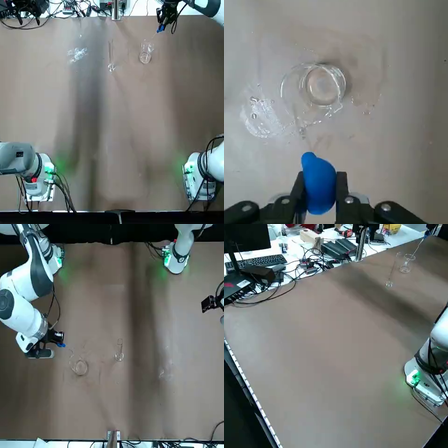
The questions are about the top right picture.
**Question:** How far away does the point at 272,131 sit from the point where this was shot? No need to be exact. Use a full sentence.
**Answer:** The distance from the camera to the point at 272,131 is 476 millimetres.

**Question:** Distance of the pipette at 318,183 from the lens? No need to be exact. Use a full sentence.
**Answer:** In this image, the depth of the pipette at 318,183 is roughly 132 millimetres.

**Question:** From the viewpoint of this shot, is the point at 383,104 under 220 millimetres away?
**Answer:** No

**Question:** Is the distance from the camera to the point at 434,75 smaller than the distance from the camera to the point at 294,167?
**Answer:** Yes

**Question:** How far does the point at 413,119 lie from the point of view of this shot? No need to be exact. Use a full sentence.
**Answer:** The distance between the lens and the point at 413,119 is 430 millimetres.

